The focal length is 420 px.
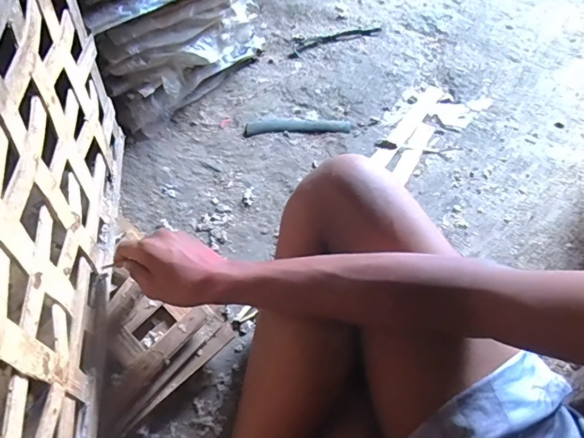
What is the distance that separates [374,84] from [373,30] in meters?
0.218

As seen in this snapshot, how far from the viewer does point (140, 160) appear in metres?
0.739

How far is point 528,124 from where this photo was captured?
32.87 inches

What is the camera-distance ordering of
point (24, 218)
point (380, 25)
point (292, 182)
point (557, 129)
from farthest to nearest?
point (380, 25), point (557, 129), point (292, 182), point (24, 218)

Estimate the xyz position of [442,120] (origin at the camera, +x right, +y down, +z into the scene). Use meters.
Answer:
(0.295, -0.193, 0.826)

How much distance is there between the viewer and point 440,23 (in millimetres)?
1025

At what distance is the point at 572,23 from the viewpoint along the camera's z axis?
3.640ft

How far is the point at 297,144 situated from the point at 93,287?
445 mm

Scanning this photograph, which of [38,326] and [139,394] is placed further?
[139,394]

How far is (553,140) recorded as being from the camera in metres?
0.817

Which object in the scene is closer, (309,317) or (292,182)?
(309,317)

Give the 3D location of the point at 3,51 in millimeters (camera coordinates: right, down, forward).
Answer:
(-207, -120, 303)

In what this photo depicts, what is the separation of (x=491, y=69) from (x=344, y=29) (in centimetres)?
34.5

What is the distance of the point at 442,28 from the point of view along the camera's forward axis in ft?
3.335

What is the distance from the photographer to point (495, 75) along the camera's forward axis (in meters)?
0.916

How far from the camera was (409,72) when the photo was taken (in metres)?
0.908

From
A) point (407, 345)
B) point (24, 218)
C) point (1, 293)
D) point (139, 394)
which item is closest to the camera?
point (1, 293)

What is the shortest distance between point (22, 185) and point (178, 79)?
0.488 m

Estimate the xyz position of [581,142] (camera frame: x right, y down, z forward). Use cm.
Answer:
(56.3, -14.8, 82.0)

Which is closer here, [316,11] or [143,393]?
[143,393]

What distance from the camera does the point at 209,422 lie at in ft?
1.724

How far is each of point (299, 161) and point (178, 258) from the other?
0.377m

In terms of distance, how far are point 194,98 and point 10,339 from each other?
25.63 inches
